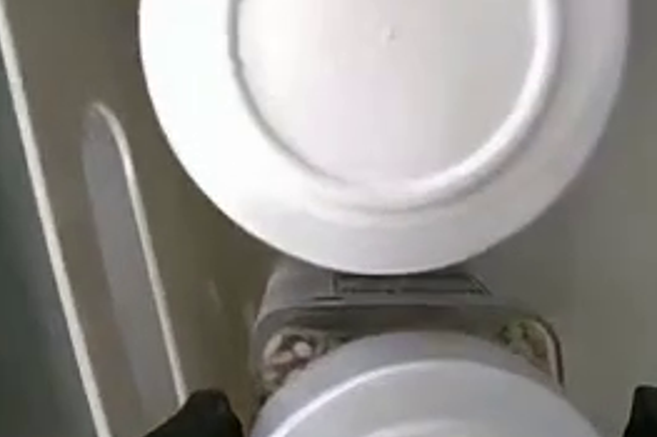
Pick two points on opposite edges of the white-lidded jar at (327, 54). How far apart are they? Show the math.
Actual span ≈ 4.2 cm
Opposite edges: (143, 54), (623, 54)
Apparent span = 623 - 143 = 480 px
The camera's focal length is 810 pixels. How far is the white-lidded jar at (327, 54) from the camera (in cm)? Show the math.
Depth = focal length * actual span / apparent span = 810 * 4.2 / 480 = 7.1 cm
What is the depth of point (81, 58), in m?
0.115
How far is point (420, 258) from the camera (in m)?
0.077
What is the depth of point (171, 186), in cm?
14.8
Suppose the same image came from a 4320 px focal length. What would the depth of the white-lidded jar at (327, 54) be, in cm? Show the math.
Depth = focal length * actual span / apparent span = 4320 * 4.2 / 480 = 37.8 cm
